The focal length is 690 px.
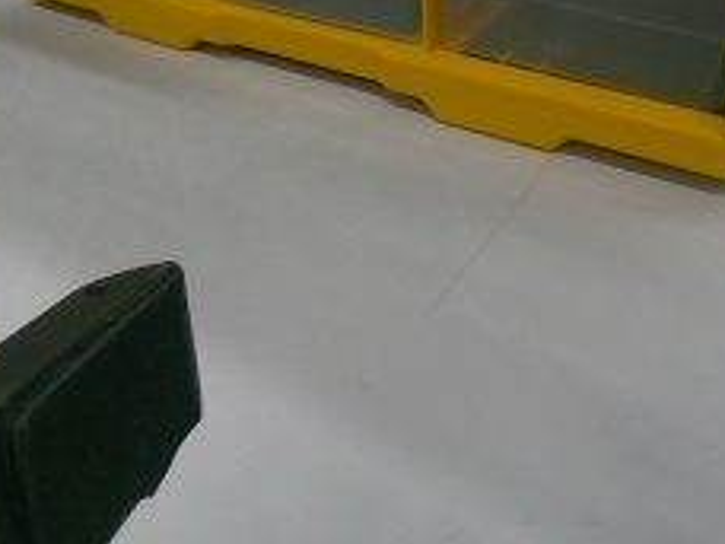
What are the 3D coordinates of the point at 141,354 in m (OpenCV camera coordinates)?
(-0.024, 0.009, 0.081)

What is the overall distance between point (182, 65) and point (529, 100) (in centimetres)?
16.8

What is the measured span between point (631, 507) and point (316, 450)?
0.246ft

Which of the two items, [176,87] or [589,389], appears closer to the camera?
[589,389]

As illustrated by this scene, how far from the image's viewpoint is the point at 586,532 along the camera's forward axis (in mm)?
147

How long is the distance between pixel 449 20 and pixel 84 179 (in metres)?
0.15

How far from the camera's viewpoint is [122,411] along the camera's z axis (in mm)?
77

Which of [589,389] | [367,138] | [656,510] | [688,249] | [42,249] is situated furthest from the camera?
[367,138]

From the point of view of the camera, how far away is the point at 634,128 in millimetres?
230

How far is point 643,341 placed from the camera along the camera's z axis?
185mm

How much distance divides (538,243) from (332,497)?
106 mm

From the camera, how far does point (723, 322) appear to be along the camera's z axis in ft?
0.61

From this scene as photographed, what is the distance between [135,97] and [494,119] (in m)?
0.15

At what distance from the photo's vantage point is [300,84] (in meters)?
0.31

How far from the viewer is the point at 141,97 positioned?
312 mm

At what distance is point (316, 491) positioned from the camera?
163 millimetres

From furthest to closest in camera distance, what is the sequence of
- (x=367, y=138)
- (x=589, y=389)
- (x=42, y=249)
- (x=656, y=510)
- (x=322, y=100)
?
(x=322, y=100) > (x=367, y=138) > (x=42, y=249) > (x=589, y=389) > (x=656, y=510)

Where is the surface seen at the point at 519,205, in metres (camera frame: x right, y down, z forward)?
(0.055, -0.023, 0.236)

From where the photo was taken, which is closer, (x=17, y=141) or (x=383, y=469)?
(x=383, y=469)

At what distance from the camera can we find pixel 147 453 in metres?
0.08

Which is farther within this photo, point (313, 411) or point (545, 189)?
point (545, 189)

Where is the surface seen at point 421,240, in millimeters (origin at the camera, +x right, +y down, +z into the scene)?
(20, -10, 226)

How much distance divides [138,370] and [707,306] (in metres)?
0.17
